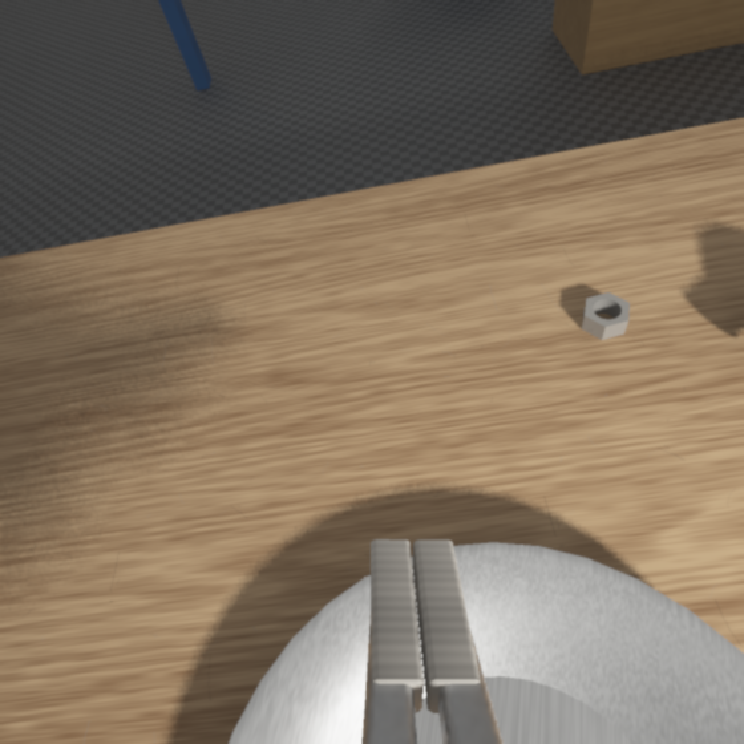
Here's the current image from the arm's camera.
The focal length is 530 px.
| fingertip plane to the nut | 160 millimeters |
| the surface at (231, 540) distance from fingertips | 135 millimeters |
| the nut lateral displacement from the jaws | 108 millimeters right |
